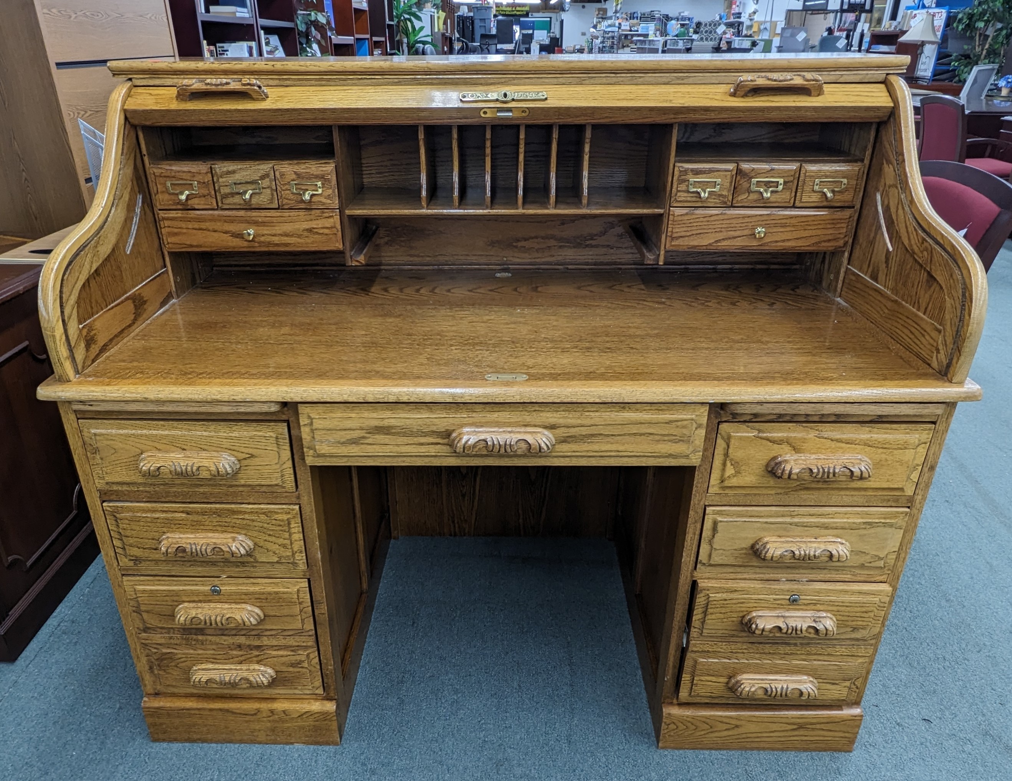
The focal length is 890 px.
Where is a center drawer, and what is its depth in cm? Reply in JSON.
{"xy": [502, 434], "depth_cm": 142.4}
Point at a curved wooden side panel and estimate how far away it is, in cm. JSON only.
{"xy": [913, 258], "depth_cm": 148.8}
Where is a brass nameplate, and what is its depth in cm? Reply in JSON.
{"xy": [501, 96], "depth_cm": 153.9}
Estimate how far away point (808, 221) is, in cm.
165.6
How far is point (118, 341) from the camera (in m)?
1.53
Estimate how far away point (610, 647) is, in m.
1.96
